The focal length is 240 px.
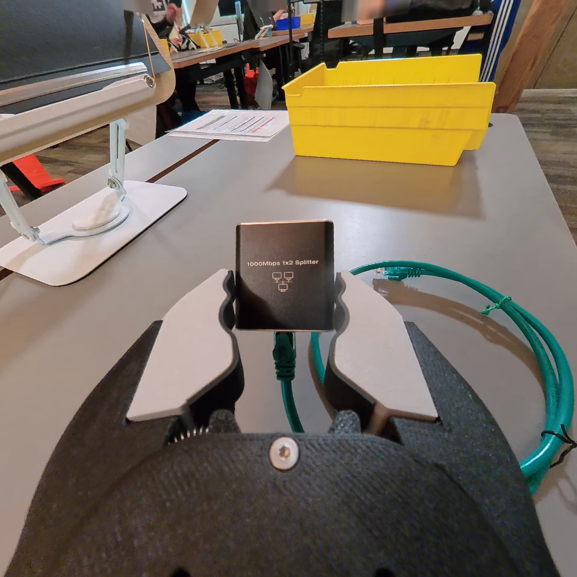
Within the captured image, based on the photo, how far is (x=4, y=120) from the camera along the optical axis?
18.4 centimetres

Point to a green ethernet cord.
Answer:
[283, 356]

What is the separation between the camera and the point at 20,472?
0.512 feet

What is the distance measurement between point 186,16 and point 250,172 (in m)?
2.96

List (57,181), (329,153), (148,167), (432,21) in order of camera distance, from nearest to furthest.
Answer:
(329,153) < (148,167) < (432,21) < (57,181)

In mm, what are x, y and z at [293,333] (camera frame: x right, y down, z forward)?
(2, 24, 128)

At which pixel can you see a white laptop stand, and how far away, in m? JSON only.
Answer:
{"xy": [93, 224], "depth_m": 0.329}

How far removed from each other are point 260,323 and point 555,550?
0.585ft

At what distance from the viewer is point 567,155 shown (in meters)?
1.85

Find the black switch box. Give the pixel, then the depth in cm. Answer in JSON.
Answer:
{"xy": [284, 278], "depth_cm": 12.4}

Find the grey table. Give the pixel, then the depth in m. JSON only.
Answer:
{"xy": [405, 237], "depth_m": 0.275}

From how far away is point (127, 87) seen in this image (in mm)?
254

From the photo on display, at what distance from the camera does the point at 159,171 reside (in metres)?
0.46

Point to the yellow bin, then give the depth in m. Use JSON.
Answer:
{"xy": [387, 115], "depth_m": 0.349}

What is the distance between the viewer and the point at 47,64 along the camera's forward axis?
0.21 m

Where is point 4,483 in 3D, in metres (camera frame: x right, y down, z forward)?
(-0.179, 0.123, 0.153)

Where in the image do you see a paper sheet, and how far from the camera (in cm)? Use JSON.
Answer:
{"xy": [231, 125], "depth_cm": 61.3}

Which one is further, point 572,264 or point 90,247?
point 90,247

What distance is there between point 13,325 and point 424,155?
0.56 m

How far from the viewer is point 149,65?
286 millimetres

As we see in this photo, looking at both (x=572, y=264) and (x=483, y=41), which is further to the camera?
(x=483, y=41)

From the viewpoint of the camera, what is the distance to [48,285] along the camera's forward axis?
273mm

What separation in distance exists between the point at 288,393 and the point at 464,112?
0.41 m
